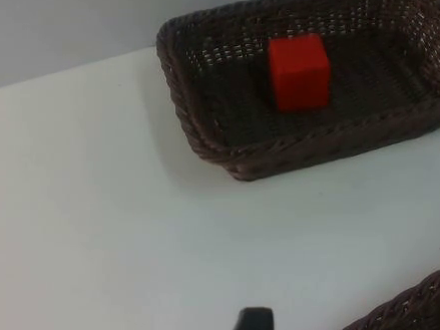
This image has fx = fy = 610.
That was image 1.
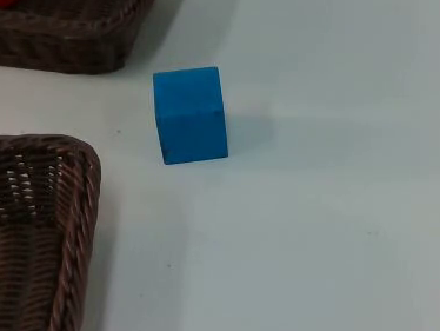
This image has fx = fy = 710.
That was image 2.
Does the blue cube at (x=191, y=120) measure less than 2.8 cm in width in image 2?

no

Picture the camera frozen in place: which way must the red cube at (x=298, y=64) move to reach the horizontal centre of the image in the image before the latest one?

left

